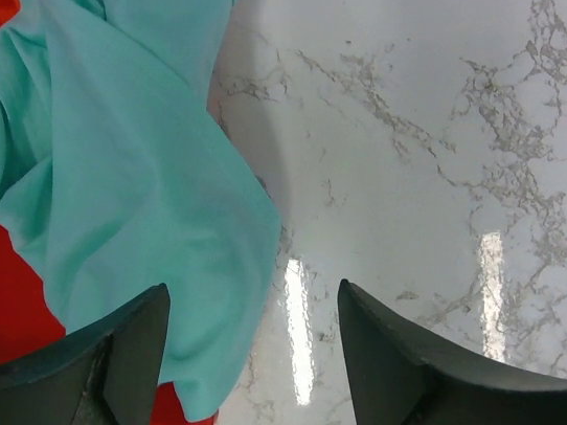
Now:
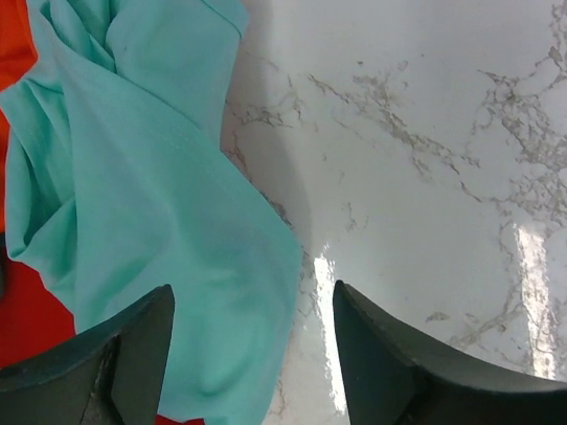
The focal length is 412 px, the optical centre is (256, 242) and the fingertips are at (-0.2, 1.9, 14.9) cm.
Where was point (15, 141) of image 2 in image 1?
out of view
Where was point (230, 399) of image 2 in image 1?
[202, 362]
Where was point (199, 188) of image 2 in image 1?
[184, 146]
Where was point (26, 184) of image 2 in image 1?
[1, 138]
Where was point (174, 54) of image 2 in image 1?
[167, 9]
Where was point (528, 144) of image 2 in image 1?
[502, 133]
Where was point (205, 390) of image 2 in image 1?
[177, 355]
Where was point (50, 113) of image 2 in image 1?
[31, 66]
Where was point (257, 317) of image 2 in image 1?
[234, 282]
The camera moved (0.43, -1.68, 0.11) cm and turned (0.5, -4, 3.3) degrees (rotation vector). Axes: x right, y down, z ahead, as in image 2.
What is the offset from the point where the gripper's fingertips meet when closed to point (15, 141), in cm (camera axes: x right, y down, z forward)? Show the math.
Same point in image 1: out of view, so can't triangulate
Estimated depth ≈ 26.5 cm
Right of the camera ≈ -15.7 cm
Down from the camera ≈ -6.5 cm
From the fingertips = (right, down, depth) - fingertips = (-15.7, -6.5, 26.5) - (-0.2, 1.9, 14.9) = (-15.5, -8.4, 11.6) cm
Is that point where the fingertips would close? no
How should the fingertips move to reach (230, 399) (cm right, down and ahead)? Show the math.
Same point in image 1: (202, 362)
Lens distortion: small
With the camera's turn undone = (202, 362) rotated by (-0.5, 4, -3.3) degrees = (238, 367)
Disparity in y = 367 - 399 = -32 px
Pixels from centre = 367 - 242 = 125 px
Depth = (focal length · move down - pixels from centre · move ahead) / disparity = (412 · (-1.68) - 125 · 0.11) / (-32) = (-692.16 - 13.75) / (-32) = -705.91 / (-32) = 22.1 cm
Right of the camera = (x - centre x) · depth / focal length = (230 - 256) · 22.1 / 412 = -1.4 cm
Down from the camera = (y - centre y) · depth / focal length = (399 - 242) · 22.1 / 412 = 8.4 cm
From the fingertips = (right, down, depth) - fingertips = (-1.4, 8.4, 22.1) - (-0.2, 1.9, 14.9) = (-1.2, 6.5, 7.2) cm
Is that point where the fingertips would close? no
